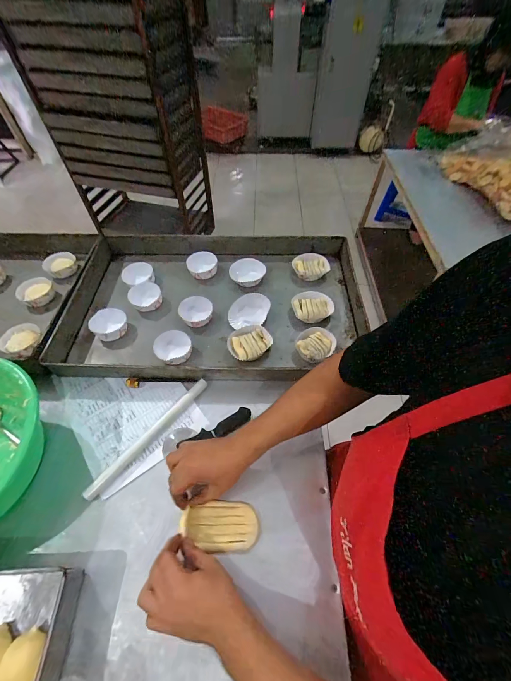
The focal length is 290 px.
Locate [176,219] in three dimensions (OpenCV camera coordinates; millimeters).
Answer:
(-555, -847, 2036)

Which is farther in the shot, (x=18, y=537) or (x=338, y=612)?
(x=18, y=537)

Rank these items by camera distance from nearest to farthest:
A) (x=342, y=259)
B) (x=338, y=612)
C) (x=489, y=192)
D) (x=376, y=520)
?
(x=376, y=520), (x=338, y=612), (x=342, y=259), (x=489, y=192)

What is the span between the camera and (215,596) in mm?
347

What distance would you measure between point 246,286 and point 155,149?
3.443 feet

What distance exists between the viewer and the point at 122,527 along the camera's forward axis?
1.494 ft

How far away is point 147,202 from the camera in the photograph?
186.5cm

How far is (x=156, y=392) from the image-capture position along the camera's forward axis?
1.914 feet

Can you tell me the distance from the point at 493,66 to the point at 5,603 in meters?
2.87

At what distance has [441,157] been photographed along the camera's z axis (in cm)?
160.9

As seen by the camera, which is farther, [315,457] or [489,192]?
[489,192]

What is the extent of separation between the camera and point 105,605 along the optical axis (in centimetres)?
40.0

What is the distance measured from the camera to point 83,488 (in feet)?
1.60

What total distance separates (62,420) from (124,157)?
1.39m

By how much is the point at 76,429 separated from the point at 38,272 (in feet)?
1.51

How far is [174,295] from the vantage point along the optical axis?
2.374 feet

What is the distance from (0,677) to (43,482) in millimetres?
222

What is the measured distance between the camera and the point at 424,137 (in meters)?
1.64

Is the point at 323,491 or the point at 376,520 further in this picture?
the point at 323,491

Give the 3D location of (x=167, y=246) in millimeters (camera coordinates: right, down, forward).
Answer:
(-238, -254, 785)

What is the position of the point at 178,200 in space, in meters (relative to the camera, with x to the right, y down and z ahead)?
(-0.466, -0.849, 1.762)

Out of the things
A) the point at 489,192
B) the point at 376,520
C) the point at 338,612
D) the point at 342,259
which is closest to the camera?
the point at 376,520

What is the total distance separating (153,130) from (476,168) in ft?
4.89
